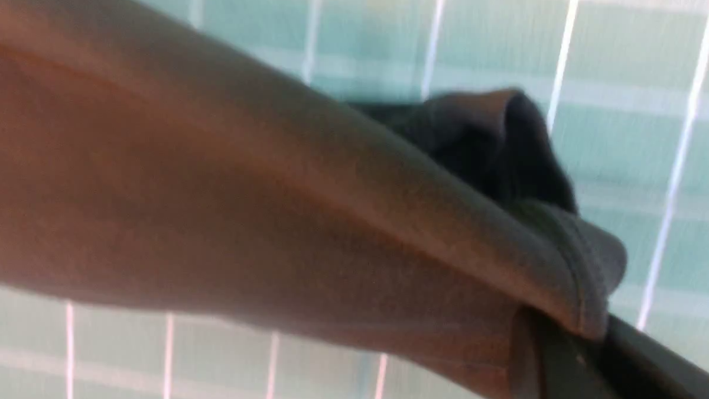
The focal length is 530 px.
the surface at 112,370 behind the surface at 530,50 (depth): 5 centimetres
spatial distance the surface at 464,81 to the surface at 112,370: 20 centimetres
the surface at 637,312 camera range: 21 centimetres
